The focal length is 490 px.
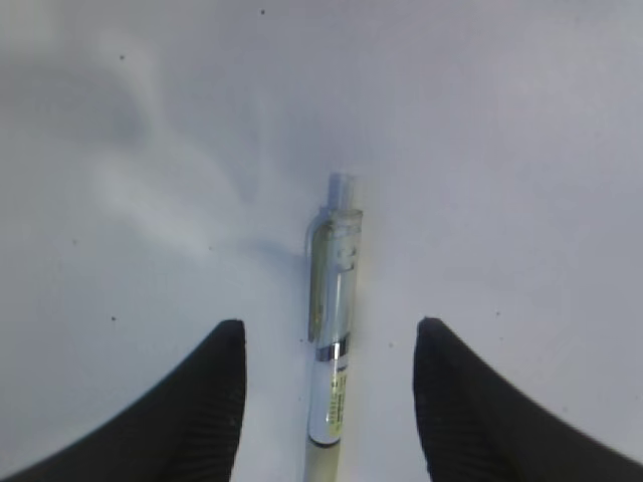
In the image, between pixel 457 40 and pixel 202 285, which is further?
pixel 202 285

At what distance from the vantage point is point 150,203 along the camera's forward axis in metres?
0.164

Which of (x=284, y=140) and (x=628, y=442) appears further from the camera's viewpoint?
(x=628, y=442)

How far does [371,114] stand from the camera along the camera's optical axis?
0.512 ft

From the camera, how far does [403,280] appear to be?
0.559 feet

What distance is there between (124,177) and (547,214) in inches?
5.48

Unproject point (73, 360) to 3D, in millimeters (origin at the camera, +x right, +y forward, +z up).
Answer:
(-89, 179, -49)

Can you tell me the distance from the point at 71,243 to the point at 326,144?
0.092m

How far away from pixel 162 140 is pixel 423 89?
3.31 inches

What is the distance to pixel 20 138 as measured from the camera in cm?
15.9

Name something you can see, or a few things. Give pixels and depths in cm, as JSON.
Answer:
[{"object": "pen", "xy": [332, 290], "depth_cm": 16.2}]

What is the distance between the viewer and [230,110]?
0.513 ft

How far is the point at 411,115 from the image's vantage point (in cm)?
15.6

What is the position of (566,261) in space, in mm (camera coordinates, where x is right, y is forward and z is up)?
(82, 168, -13)

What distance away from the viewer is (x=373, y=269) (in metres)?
0.169

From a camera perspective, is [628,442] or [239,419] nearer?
[239,419]

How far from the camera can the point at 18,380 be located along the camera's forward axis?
0.181m
